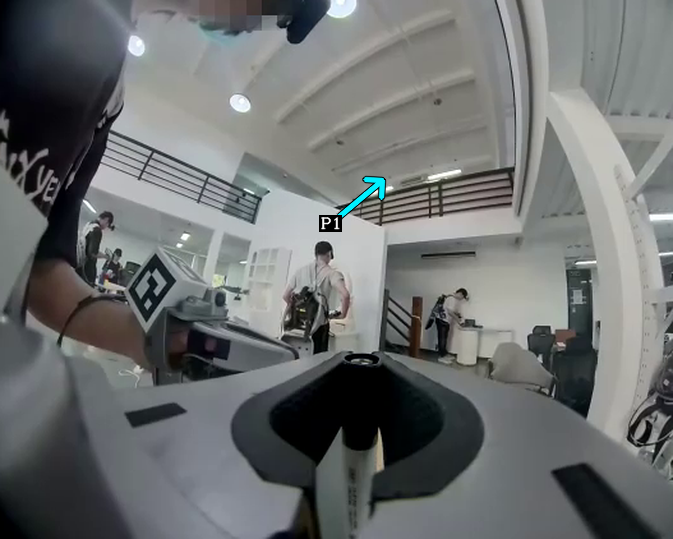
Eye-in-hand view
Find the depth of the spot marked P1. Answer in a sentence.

Along the camera's viewing axis, the spot marked P1 is 720 cm out.

